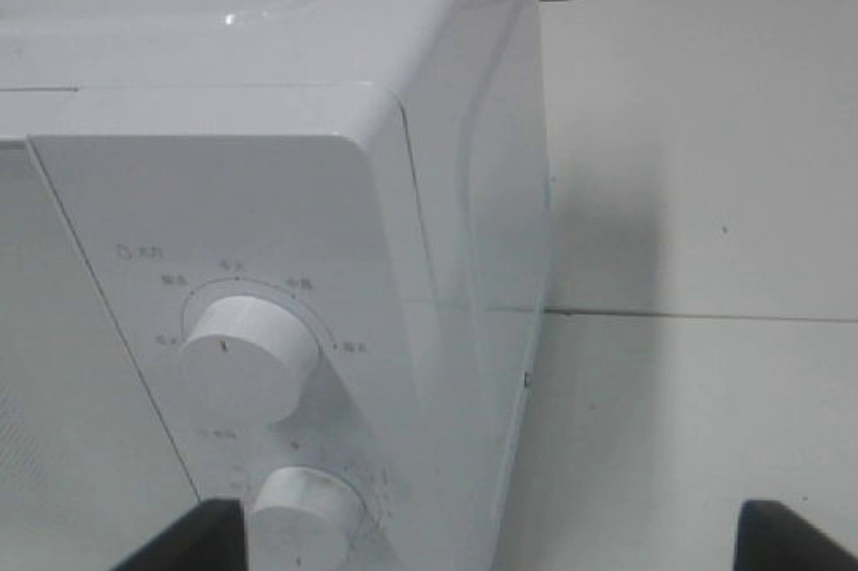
depth to the microwave at (245, 183) (cm) ... 22.6
the round white button at (248, 351) z distance from camera (cm) ... 24.1
dist the microwave at (245, 183) to the round white button at (248, 351) (cm) ... 4.7
